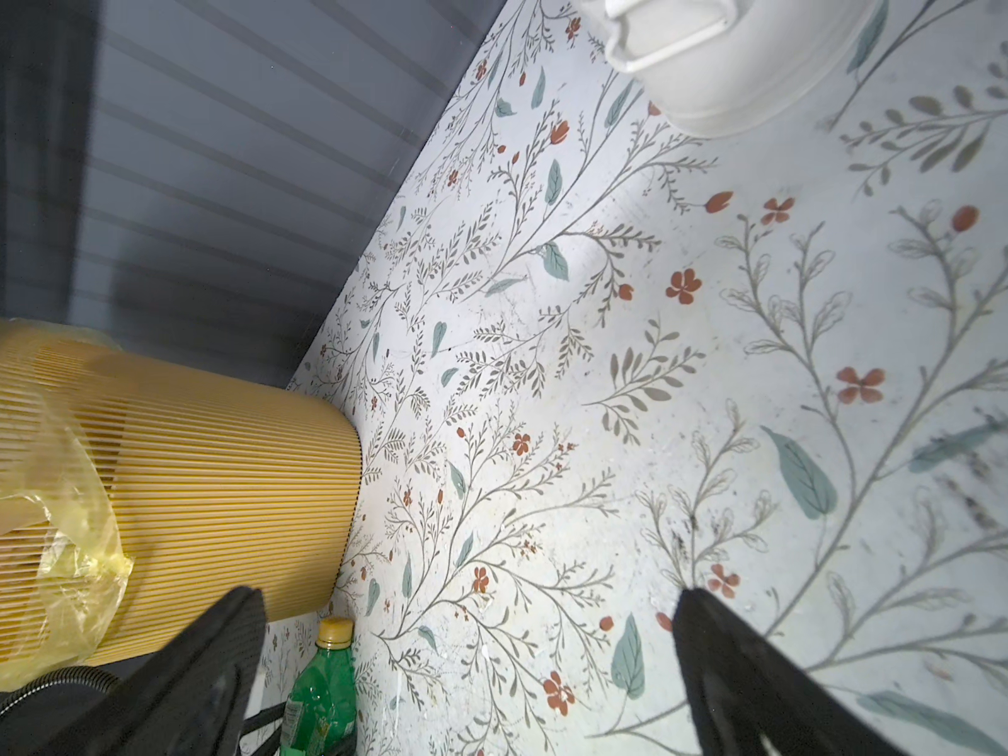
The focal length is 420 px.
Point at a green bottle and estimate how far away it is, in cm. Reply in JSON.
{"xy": [322, 700], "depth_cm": 36.4}
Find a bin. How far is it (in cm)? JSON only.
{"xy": [181, 471], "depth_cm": 33.2}
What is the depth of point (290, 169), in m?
0.467
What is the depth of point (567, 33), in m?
0.306
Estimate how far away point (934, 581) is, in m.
0.131
